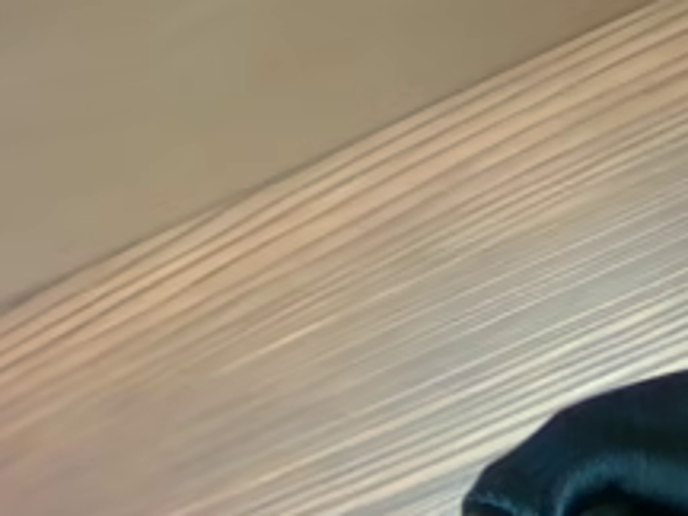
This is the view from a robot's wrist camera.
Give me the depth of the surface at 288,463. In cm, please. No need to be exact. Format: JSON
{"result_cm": 45}
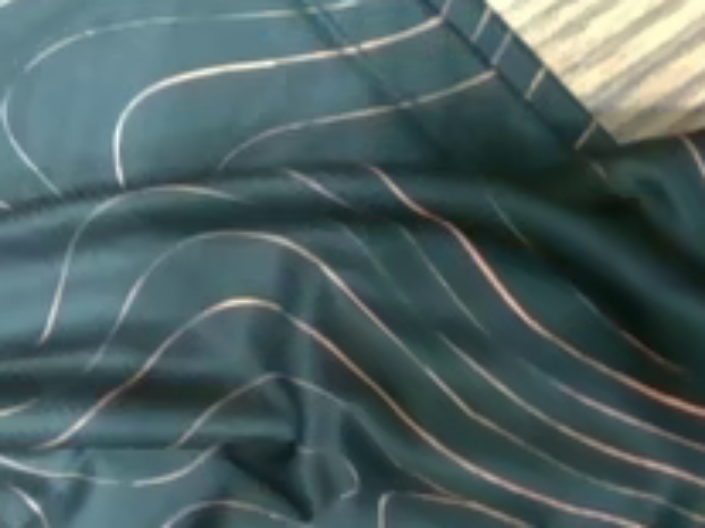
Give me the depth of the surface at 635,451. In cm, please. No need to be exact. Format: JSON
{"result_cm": 26}
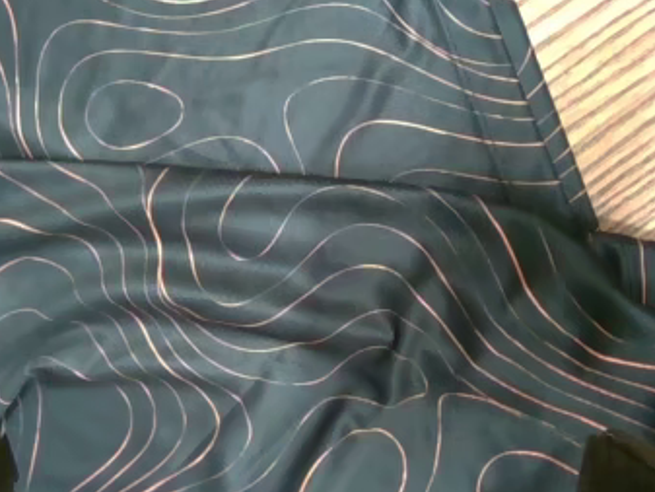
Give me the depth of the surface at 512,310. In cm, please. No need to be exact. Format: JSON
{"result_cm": 25}
